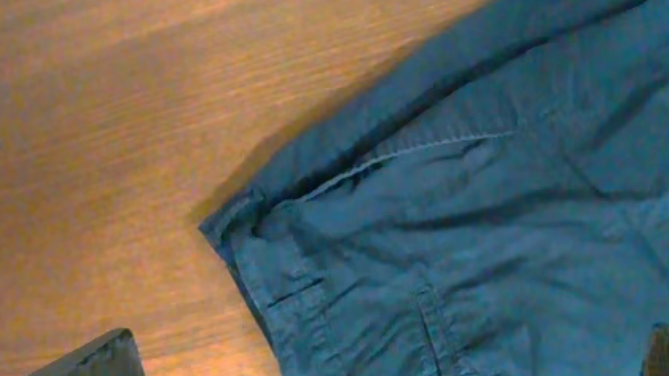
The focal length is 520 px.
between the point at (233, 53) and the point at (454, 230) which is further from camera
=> point at (233, 53)
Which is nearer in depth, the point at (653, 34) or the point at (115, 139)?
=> point at (653, 34)
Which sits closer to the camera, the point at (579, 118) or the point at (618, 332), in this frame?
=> point at (618, 332)
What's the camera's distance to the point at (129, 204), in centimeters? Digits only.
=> 43.9
